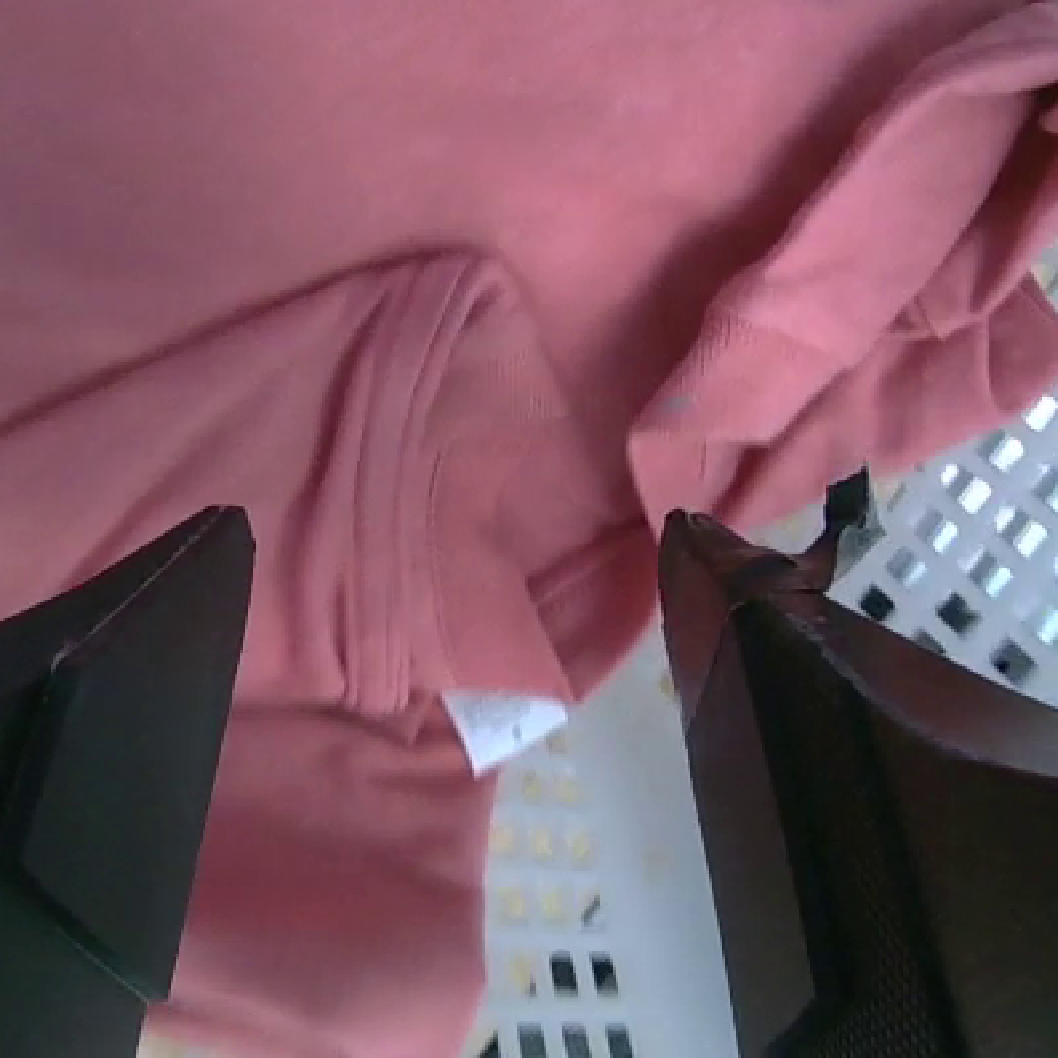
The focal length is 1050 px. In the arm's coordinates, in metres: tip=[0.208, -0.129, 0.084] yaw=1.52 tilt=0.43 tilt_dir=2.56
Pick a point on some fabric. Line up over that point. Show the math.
Fabric: pixel (462, 177)
Where the gripper would land: (404, 412)
Error right in the image ≈ 0.012 m
Error up in the image ≈ 0.039 m
Image right, in the arm's axes = (cos(yaw), sin(yaw)) = (cos(1.52), sin(1.52)) = (0.051, 0.999)
Image up, in the arm's axes = (-sin(yaw), cos(yaw)) = (-0.999, 0.051)
Move = error right * image right + error up * image up = 0.012 * (0.051, 0.999) + 0.039 * (-0.999, 0.051) = (-0.038, 0.014) m
New position = tip + move = (0.208, -0.129) + (-0.038, 0.014) = (0.170, -0.115) m
Distance to move = sqrt((-0.038)^2 + 0.014^2) = 0.040 m
Lined up before the move (within 0.02 m)? 0.040 >= 0.02, so no
